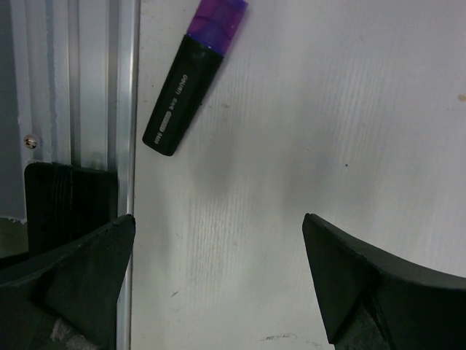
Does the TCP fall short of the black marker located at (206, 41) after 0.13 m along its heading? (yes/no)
No
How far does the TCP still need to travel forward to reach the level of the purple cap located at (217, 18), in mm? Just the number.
94
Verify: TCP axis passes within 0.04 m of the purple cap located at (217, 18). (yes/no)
No
